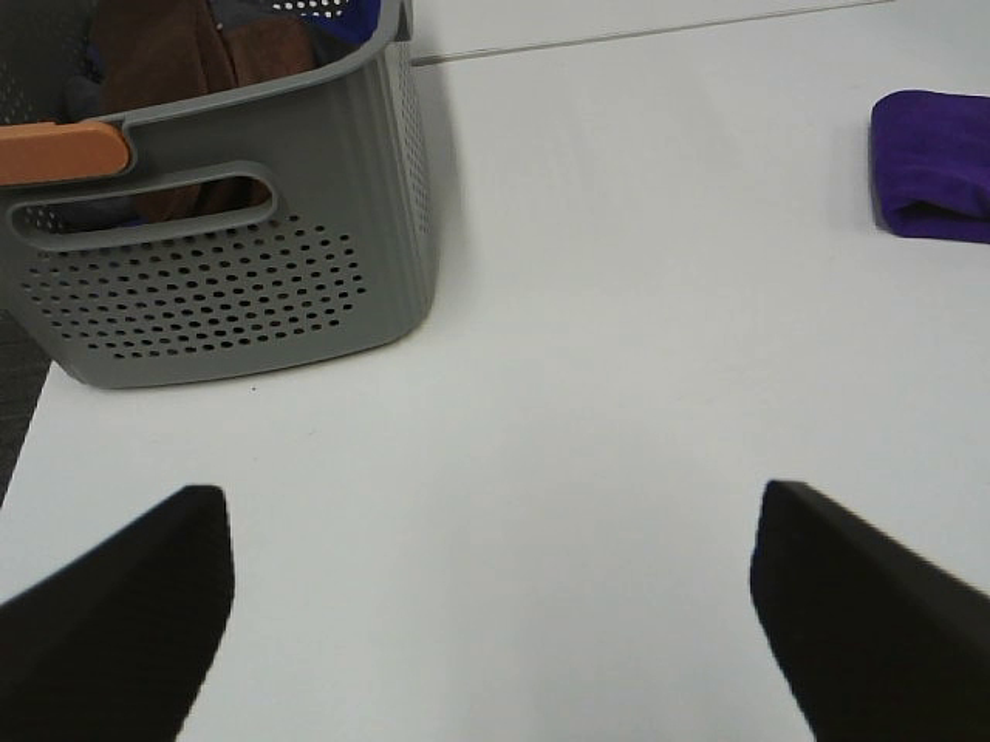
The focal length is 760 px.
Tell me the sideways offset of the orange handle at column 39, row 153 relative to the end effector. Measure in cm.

left 18.6 cm

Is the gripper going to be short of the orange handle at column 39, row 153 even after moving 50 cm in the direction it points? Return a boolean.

false

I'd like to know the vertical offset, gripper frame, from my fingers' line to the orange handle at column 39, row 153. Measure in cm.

up 3.0 cm

